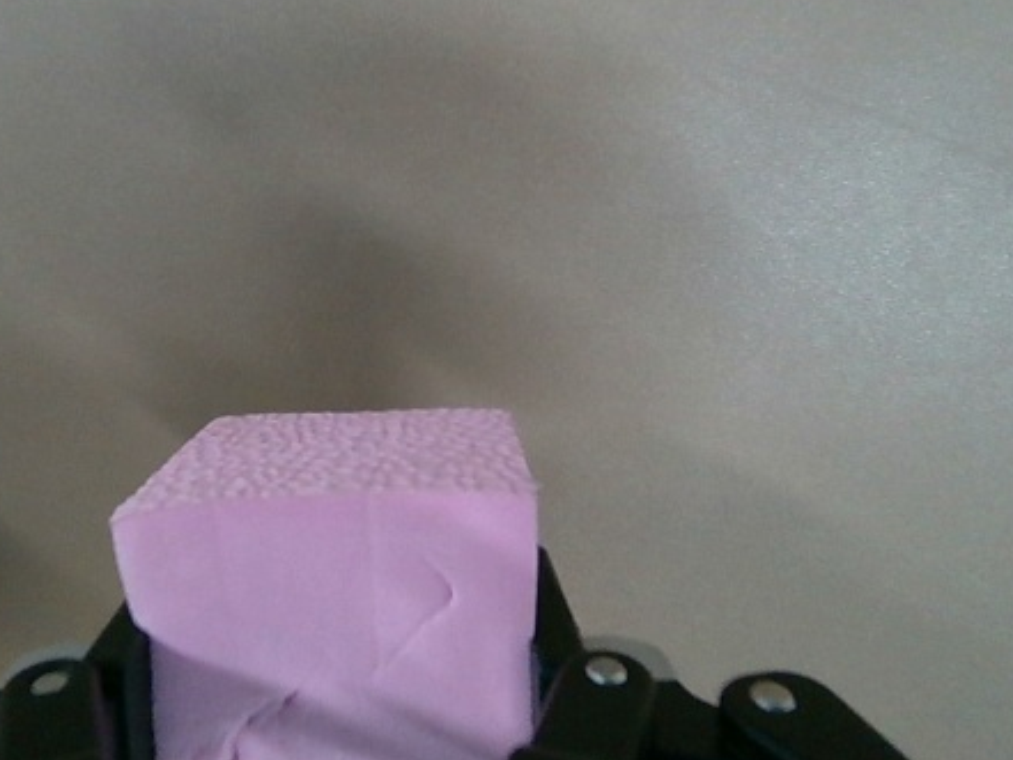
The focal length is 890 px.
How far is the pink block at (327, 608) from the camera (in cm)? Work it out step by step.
Physical size ≈ 5.7 cm
Opposite edges: (132, 608), (534, 608)
Size in the image = 534 − 132 = 402 px
Distance from the camera = focal length × physical size ÷ size in the image = 890 × 5.7 ÷ 402 = 12.6 cm
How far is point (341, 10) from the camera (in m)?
0.255
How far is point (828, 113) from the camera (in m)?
0.234
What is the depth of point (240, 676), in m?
0.125
